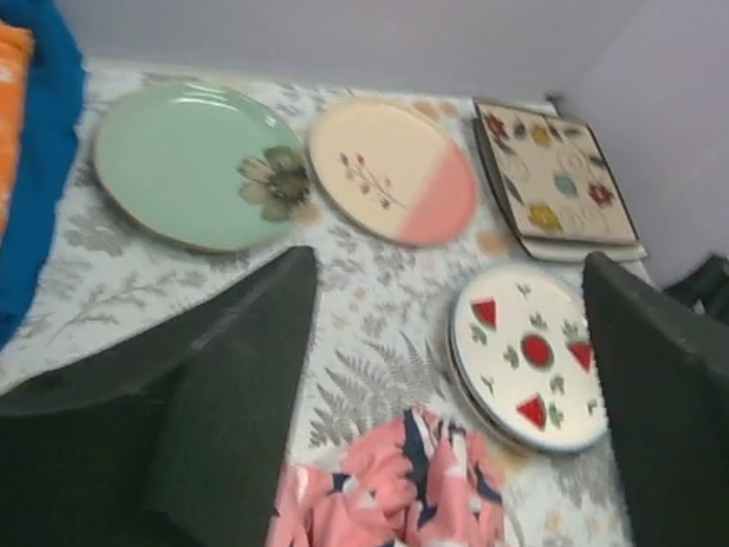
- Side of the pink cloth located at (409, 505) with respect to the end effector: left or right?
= left
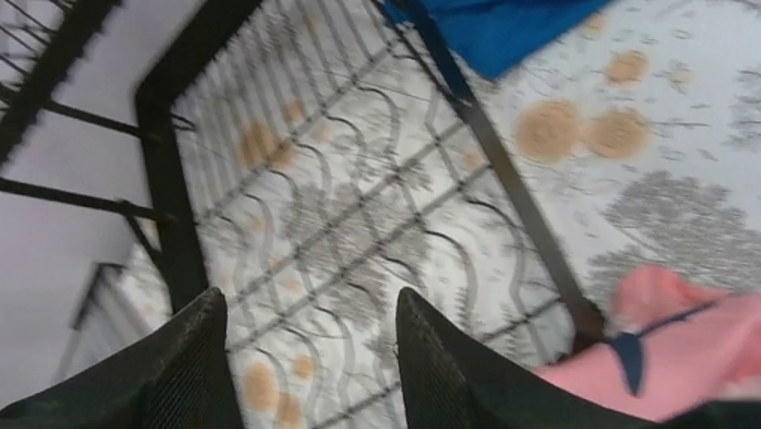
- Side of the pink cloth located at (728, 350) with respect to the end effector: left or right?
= right
